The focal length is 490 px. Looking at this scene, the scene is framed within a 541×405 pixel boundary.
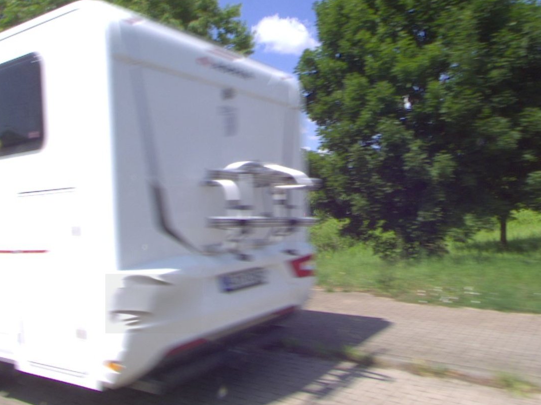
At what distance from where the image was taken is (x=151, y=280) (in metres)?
3.06

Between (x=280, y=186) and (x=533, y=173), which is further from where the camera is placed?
(x=533, y=173)

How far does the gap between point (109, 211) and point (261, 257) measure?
1.40 meters

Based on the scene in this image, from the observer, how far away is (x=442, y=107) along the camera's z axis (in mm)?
10765

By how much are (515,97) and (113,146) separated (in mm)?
11475

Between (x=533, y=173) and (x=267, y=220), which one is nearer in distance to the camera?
(x=267, y=220)

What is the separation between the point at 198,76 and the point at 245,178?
2.81 ft

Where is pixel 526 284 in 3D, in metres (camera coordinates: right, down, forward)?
(3.73, 1.14, 6.94)

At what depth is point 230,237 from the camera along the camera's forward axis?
3.52m

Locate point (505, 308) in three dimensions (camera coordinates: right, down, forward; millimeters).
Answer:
(2987, 1290, 6080)

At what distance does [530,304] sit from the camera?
6.07m

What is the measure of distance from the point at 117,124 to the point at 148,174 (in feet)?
1.20

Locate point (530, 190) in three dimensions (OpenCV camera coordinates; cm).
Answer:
(614, -27, 1133)

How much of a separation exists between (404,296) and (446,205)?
18.1 ft

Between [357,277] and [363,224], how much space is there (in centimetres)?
686

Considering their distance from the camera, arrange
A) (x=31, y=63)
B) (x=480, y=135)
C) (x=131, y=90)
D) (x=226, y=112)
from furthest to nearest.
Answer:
(x=480, y=135) > (x=226, y=112) > (x=31, y=63) > (x=131, y=90)

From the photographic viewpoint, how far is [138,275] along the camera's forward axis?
3.02 m

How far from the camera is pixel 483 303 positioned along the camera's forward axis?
6.30m

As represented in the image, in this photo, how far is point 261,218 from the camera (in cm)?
363

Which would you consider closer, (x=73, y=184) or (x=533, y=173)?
(x=73, y=184)

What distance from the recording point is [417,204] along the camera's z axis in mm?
13764

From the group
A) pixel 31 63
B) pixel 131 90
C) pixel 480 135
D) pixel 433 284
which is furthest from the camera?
pixel 480 135

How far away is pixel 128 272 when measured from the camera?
9.90 ft
